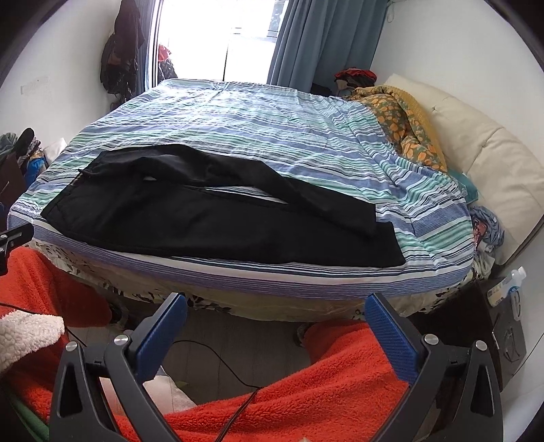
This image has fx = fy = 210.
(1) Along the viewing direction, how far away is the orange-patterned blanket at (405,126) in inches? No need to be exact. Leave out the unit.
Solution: 34
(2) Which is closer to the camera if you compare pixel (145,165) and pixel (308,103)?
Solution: pixel (145,165)
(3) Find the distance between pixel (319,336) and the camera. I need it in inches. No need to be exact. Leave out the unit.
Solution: 18
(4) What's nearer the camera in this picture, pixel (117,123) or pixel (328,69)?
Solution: pixel (117,123)
